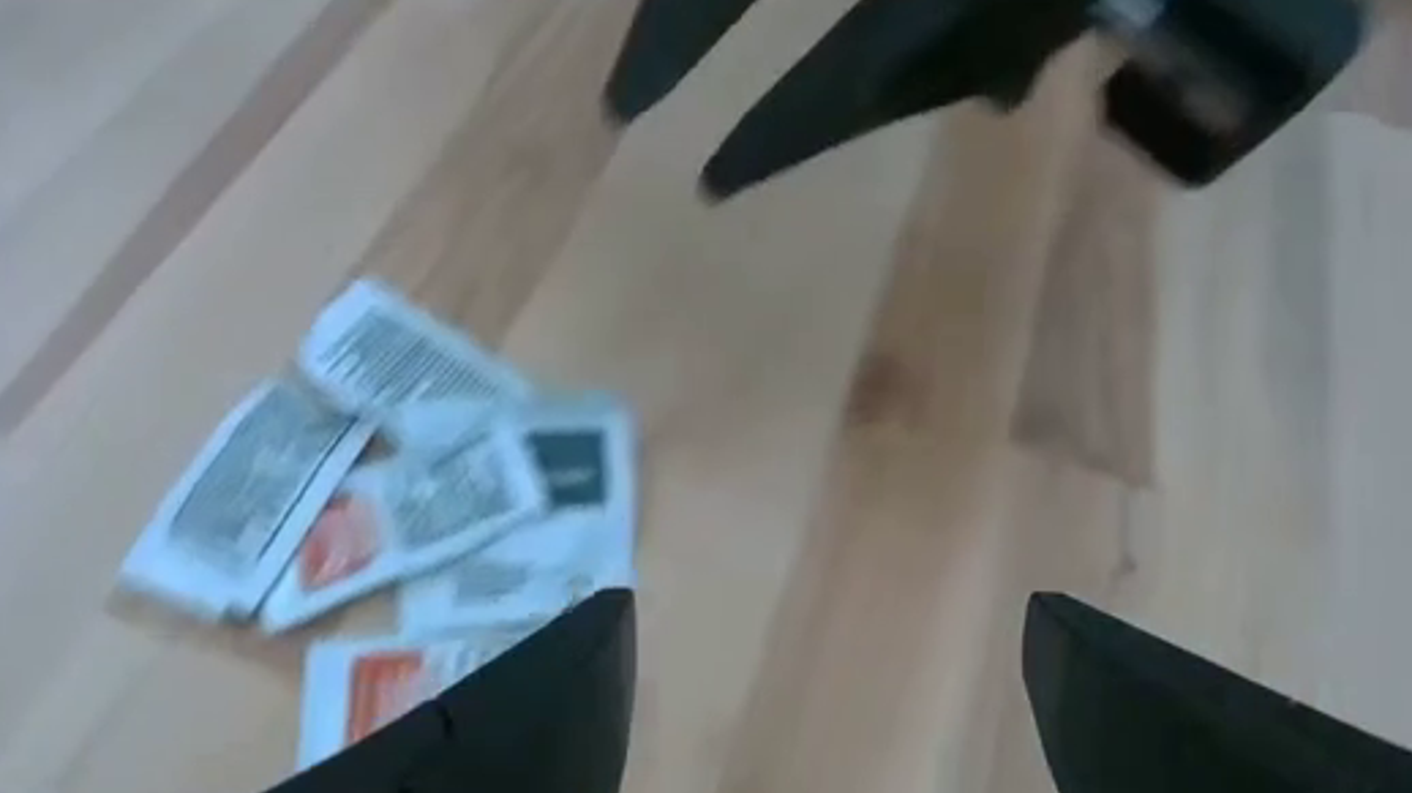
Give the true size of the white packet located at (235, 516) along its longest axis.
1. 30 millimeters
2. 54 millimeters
2.
